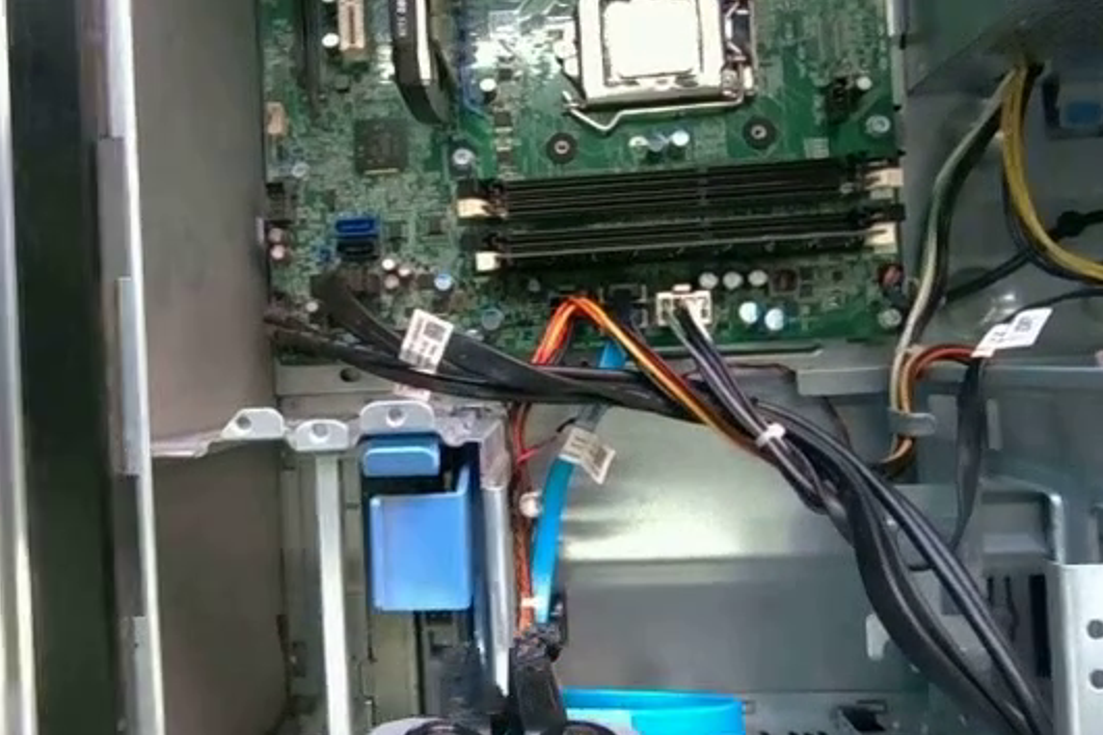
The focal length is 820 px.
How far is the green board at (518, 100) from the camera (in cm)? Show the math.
Actual span ≈ 24.0 cm
Opposite edges: (268, 108), (889, 89)
Span in pixels = √((889 − 268)² + (108 − 89)²) = 621 px
Distance from the camera = focal length × actual span / span in pixels = 820 × 24.0 / 621 = 31.7 cm
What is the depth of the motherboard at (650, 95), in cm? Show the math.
Actual span ≈ 24.5 cm
Opposite edges: (263, 104), (895, 90)
Span in pixels = √((895 − 263)² + (104 − 90)²) = 632 px
Distance from the camera = focal length × actual span / span in pixels = 820 × 24.5 / 632 = 31.8 cm
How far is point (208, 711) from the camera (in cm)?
25.4
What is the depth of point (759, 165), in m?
0.307
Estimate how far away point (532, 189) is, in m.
0.315
